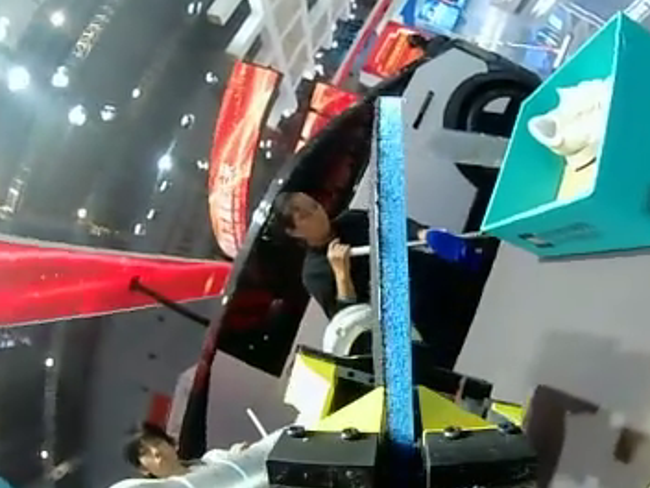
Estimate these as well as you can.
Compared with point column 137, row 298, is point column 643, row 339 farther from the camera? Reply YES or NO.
NO.
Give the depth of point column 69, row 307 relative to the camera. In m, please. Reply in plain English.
It's roughly 4.95 metres from the lens.
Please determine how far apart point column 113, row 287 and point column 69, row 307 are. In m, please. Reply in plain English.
0.95 metres or so.
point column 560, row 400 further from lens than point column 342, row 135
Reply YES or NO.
NO.
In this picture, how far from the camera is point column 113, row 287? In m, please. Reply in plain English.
Maybe 5.79 metres.
